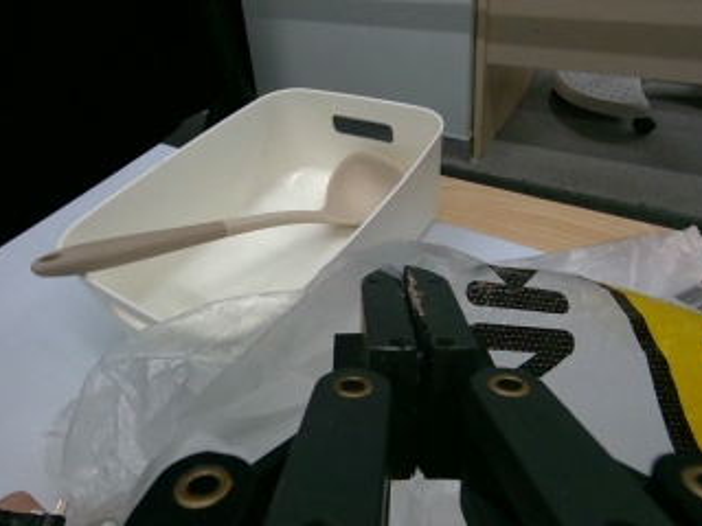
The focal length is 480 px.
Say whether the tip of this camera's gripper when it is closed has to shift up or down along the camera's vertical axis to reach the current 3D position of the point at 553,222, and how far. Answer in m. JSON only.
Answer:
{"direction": "up", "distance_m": 0.047}

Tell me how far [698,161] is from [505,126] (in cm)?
59.7

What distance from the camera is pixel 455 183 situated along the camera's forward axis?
515mm

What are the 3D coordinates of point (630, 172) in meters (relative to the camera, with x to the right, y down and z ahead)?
(0.836, -0.272, 1.411)

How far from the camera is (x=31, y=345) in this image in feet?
1.311

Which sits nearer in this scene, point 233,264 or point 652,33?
point 233,264

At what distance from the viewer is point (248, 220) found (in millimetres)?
375

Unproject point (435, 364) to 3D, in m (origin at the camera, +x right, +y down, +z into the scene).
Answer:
(0.013, 0.016, 0.075)

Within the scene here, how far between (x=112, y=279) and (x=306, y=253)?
160 millimetres

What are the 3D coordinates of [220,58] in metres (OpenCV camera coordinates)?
(-0.395, -0.621, 1.439)

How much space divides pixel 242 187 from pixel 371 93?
4.106ft

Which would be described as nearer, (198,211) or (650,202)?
(198,211)

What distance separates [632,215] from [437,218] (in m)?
1.051

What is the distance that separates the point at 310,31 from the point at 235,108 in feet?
1.175

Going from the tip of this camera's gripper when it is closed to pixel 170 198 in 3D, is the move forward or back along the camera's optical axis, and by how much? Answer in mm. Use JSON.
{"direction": "forward", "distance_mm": 303}

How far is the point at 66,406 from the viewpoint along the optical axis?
1.130 ft

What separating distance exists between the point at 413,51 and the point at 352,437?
154.3 cm

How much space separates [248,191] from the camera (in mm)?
488

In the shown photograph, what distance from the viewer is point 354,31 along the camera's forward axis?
1.498 metres

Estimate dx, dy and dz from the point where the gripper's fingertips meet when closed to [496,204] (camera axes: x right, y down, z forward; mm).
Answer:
(137, -67, 366)

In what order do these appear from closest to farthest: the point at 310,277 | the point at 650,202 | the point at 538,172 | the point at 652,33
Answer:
1. the point at 310,277
2. the point at 652,33
3. the point at 650,202
4. the point at 538,172

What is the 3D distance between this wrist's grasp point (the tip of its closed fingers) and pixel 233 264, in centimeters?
34.4

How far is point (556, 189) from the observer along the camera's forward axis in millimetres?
1406

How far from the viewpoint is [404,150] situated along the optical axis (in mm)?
438

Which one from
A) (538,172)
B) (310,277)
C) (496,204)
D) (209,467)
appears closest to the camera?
(209,467)

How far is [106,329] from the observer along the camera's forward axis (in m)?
0.401

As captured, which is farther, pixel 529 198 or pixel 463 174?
pixel 463 174
